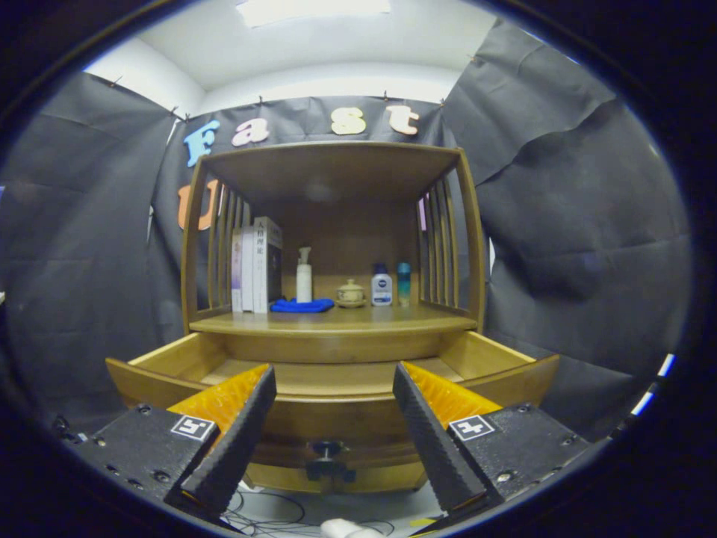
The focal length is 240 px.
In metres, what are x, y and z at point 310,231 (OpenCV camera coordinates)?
(-0.145, -0.132, 0.716)

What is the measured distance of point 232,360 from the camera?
17.71 inches

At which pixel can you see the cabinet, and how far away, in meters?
(332, 179), 0.566 meters

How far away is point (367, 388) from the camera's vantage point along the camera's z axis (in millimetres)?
374

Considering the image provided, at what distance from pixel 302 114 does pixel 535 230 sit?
124.8 cm

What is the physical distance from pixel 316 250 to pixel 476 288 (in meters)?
0.476

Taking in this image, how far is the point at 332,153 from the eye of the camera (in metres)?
0.433

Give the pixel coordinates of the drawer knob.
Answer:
[327, 452]

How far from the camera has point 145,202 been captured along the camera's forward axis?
0.837 meters

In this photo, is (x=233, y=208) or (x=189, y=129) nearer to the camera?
(x=233, y=208)

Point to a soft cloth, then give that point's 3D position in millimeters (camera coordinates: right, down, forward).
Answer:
[302, 307], at (-141, 111, 587)

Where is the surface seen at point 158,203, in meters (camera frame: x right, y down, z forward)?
(-1.081, -0.423, 0.924)

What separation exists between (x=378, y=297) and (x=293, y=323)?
0.298m

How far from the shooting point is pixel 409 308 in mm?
619

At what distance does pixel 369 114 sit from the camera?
99.9cm

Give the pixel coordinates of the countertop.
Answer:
(332, 323)

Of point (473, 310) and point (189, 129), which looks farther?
point (189, 129)

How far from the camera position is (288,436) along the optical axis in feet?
0.603

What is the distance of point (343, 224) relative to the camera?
0.725m

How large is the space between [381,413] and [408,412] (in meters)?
0.098

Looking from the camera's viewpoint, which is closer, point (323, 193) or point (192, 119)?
point (323, 193)
